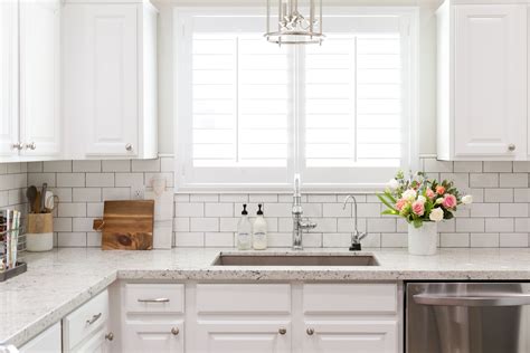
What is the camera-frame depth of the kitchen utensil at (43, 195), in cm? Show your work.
Opposite edges: (44, 182), (43, 212)
Physical size across the line of sight ≈ 16.0 cm
Size in the image = √((44 − 43)² + (212 − 182)²) = 30 px
Focal length ≈ 730 px
Distance from the camera = focal length × physical size / size in the image = 730 × 16.0 / 30 = 389.3 cm
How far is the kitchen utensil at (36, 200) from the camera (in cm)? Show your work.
Opposite edges: (36, 191), (36, 213)
Physical size across the line of sight ≈ 11.7 cm
Size in the image = 213 − 191 = 22 px
Distance from the camera = focal length × physical size / size in the image = 730 × 11.7 / 22 = 388.2 cm
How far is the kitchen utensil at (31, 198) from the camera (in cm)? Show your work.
Opposite edges: (33, 185), (30, 211)
Physical size across the line of sight ≈ 14.3 cm
Size in the image = √((33 − 30)² + (211 − 185)²) = 26 px
Distance from the camera = focal length × physical size / size in the image = 730 × 14.3 / 26 = 401.5 cm
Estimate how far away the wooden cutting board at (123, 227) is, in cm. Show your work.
Opposite edges: (92, 224), (154, 224)
Physical size across the line of sight ≈ 32.8 cm
Size in the image = 154 − 92 = 62 px
Distance from the camera = focal length × physical size / size in the image = 730 × 32.8 / 62 = 386.2 cm
